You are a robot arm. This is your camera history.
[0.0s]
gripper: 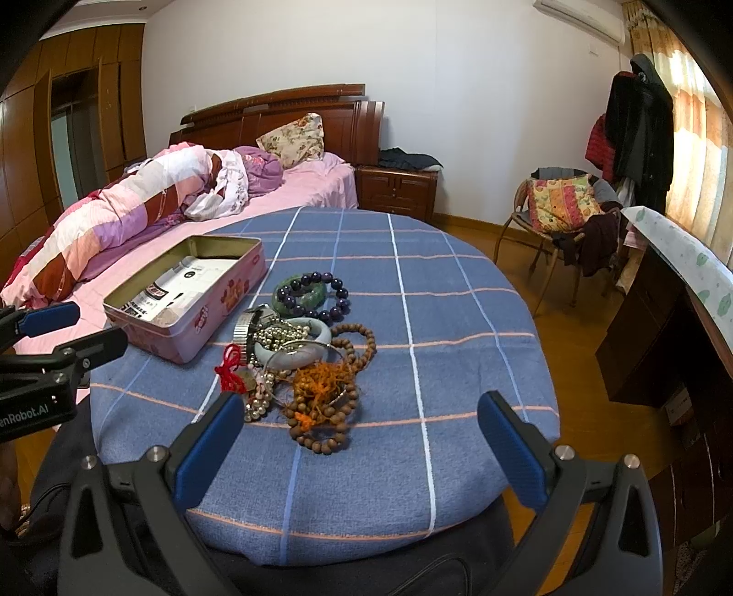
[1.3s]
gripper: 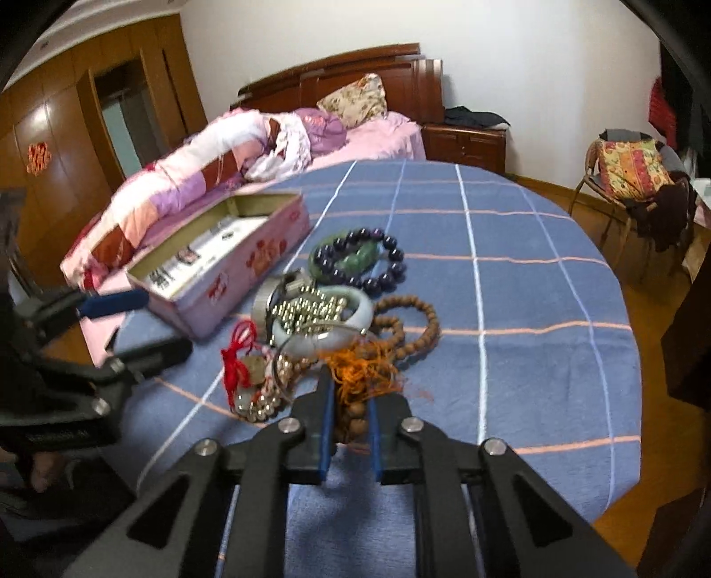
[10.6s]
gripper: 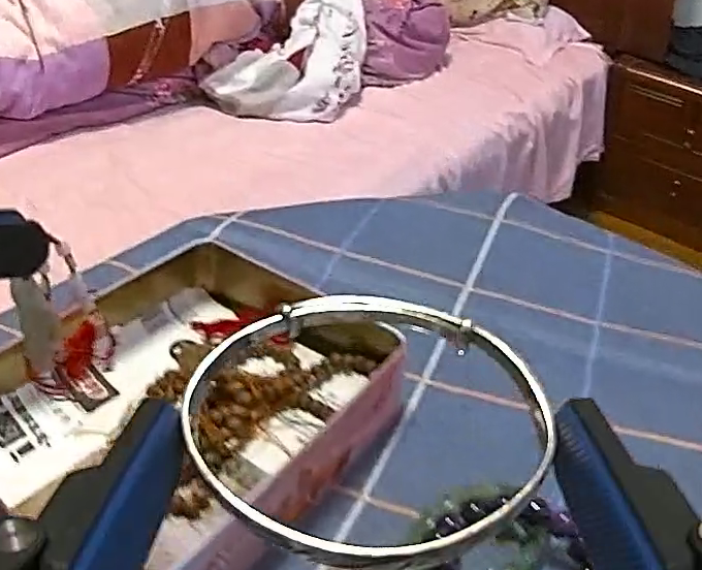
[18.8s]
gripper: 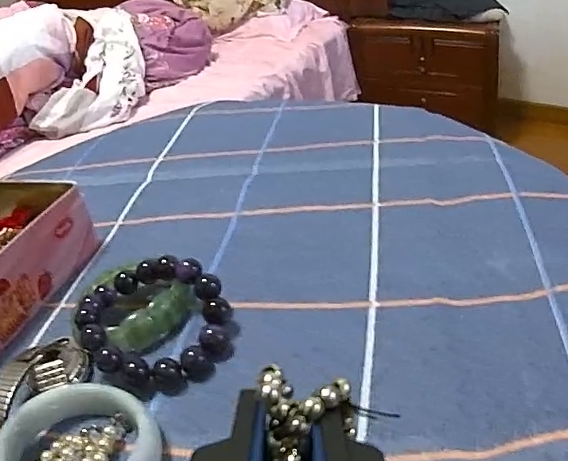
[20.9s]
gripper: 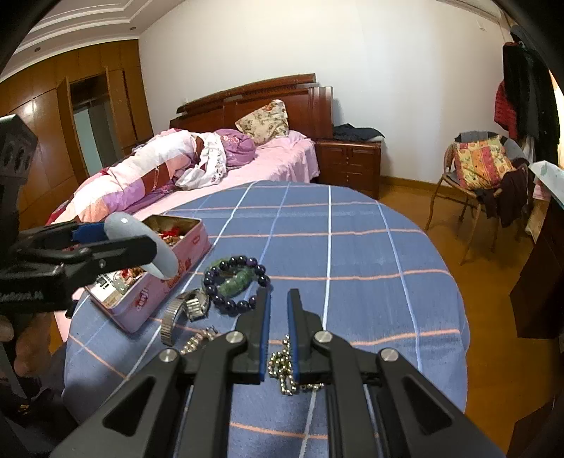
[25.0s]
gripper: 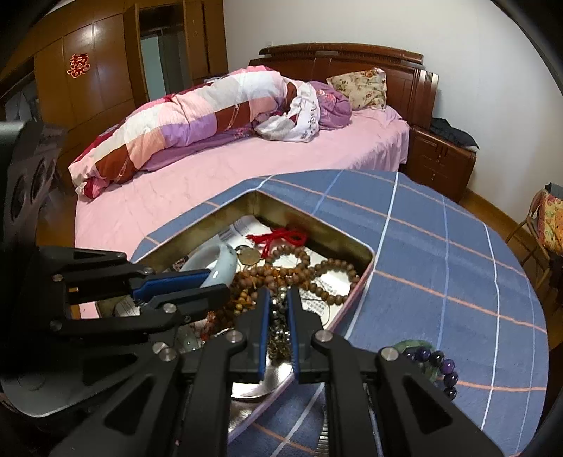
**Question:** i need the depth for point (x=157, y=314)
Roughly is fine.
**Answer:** 9 cm

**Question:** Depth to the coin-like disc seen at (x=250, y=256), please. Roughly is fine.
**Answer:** 22 cm

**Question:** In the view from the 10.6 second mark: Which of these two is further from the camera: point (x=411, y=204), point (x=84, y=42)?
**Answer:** point (x=84, y=42)

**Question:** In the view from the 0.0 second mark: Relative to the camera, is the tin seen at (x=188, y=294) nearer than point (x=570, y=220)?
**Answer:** yes

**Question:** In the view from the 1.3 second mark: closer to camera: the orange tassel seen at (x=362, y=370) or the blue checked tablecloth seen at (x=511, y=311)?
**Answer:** the orange tassel

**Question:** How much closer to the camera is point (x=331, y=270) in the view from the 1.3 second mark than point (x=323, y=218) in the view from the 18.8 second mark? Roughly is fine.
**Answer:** 8 cm

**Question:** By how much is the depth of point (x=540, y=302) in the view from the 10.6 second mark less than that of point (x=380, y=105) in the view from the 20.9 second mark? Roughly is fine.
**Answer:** 106 cm

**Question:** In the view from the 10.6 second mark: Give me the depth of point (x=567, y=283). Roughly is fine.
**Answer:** 43 cm

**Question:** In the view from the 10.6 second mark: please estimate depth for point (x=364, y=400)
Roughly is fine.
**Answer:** 29 cm

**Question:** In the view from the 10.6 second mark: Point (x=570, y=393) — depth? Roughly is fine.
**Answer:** 35 cm

